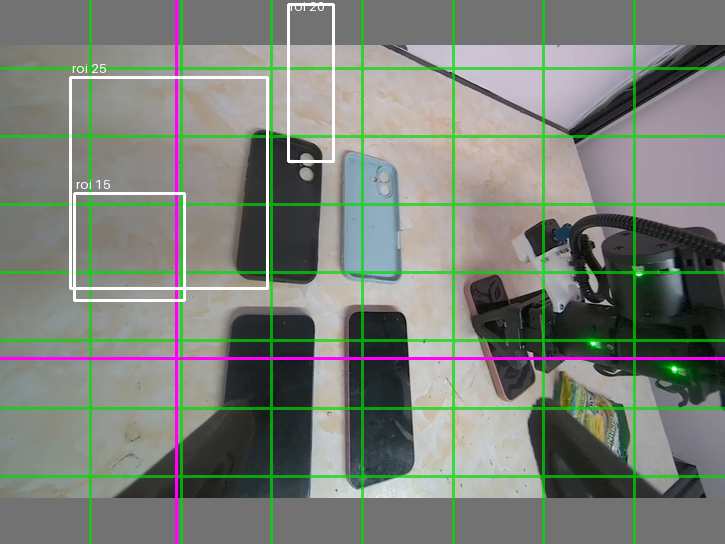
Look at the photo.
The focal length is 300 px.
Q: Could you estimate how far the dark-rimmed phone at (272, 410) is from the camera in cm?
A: 26.2 cm
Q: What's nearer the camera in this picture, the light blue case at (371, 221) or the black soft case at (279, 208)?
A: The black soft case
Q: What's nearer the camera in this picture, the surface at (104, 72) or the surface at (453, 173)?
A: The surface at (104, 72)
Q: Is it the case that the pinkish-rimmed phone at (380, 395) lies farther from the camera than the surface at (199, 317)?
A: Yes
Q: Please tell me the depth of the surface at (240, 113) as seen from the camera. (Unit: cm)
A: 31.6 cm
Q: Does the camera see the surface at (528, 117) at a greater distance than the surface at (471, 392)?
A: Yes
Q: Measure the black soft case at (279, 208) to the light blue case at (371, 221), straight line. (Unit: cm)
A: 10.7 cm
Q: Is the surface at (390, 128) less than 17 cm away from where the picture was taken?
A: No
